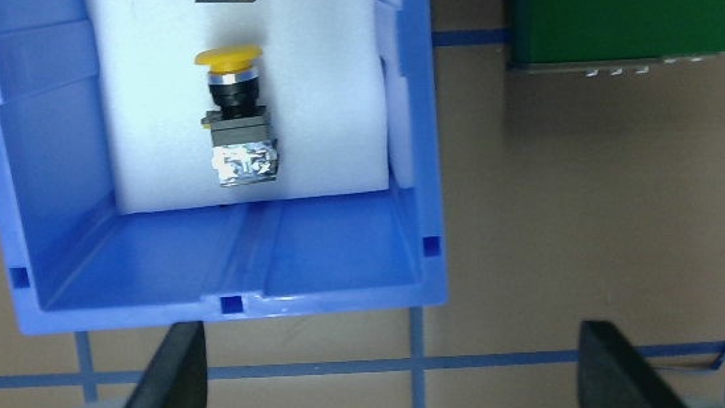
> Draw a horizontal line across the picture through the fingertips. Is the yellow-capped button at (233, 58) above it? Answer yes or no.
Yes.
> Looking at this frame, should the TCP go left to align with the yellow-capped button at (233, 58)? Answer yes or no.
Yes.
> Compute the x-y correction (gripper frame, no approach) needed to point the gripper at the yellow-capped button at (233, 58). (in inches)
Left 3.1 inches, up 2.6 inches.
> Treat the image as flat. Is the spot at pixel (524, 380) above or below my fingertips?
Below.
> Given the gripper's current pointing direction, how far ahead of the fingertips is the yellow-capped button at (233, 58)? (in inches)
7.4 inches.
